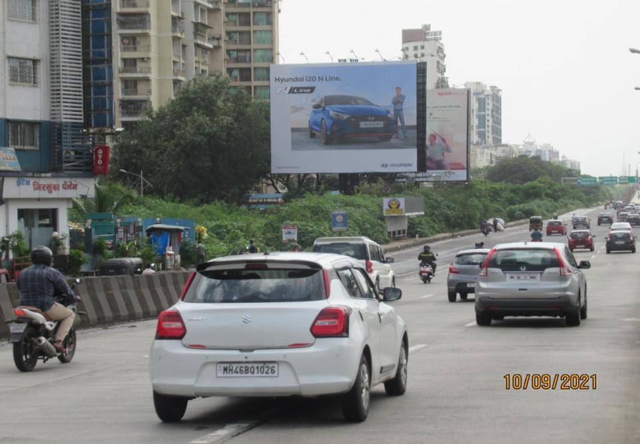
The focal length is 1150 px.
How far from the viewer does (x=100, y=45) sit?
4678cm

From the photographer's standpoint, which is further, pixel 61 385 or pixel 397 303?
pixel 397 303

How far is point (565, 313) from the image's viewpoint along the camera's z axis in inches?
813

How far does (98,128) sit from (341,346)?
3888 centimetres

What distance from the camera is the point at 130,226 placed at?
4847 centimetres

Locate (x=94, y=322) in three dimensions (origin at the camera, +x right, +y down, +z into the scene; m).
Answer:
(-4.71, 2.10, 24.05)

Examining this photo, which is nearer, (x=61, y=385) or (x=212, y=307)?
(x=212, y=307)

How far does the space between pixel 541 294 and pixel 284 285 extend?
11687 mm

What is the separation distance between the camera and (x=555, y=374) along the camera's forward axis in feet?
42.9

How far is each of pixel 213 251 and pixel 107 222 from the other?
1272 centimetres

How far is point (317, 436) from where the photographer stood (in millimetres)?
9070

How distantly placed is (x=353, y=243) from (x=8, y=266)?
1227 cm

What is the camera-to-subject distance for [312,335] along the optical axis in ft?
30.4

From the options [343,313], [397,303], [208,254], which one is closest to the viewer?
[343,313]

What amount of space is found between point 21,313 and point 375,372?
625 cm

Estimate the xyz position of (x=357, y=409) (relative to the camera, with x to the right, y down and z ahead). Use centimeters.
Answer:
(31, 156, 958)

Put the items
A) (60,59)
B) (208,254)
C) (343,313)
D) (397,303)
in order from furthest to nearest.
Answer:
(208,254), (60,59), (397,303), (343,313)

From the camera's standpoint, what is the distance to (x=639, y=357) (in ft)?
49.8

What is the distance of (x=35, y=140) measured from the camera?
149 feet

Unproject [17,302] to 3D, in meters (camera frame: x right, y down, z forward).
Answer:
(-5.59, 1.49, 21.28)

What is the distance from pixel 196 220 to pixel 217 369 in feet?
197

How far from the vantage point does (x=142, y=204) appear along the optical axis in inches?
2862

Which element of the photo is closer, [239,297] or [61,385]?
[239,297]
